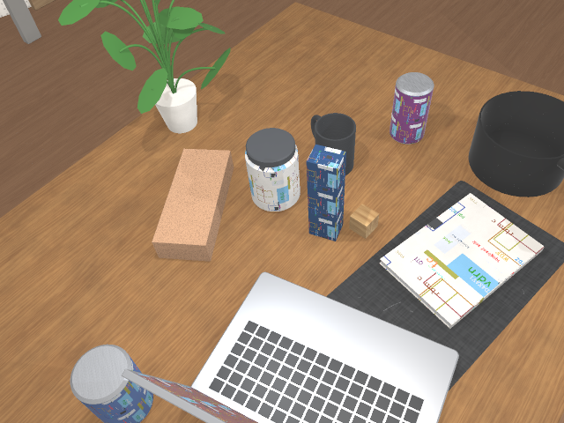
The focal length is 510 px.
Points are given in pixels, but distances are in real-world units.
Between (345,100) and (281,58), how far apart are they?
0.208 m

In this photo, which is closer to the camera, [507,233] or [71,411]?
[71,411]

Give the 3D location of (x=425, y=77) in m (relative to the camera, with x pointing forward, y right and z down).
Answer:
(0.908, 0.254, -0.239)

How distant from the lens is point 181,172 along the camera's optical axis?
904 mm

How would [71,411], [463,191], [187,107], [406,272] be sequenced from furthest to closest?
[187,107]
[463,191]
[406,272]
[71,411]

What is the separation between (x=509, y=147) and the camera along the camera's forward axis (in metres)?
0.949

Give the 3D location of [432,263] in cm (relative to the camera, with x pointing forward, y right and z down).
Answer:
(79.2, 23.3, 8.1)

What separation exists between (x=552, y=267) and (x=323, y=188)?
378 mm

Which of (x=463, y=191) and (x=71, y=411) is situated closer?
(x=71, y=411)

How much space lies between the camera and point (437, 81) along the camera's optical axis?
1.090 m

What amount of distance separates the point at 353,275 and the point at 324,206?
119mm

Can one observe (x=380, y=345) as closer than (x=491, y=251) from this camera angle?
Yes

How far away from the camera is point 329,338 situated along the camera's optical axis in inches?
28.61

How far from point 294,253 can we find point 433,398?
0.990 ft

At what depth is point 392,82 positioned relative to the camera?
3.602 ft

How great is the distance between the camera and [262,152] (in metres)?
0.811

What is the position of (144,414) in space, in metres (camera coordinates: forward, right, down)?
(0.676, -0.182, 0.268)

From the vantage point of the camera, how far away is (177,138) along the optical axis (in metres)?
1.029

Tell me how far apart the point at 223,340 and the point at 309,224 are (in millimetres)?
233

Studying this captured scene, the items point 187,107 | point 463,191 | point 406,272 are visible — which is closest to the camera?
point 406,272

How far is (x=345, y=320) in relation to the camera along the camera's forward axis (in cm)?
74.3

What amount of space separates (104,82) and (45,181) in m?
0.677

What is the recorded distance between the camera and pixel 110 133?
2.342 meters
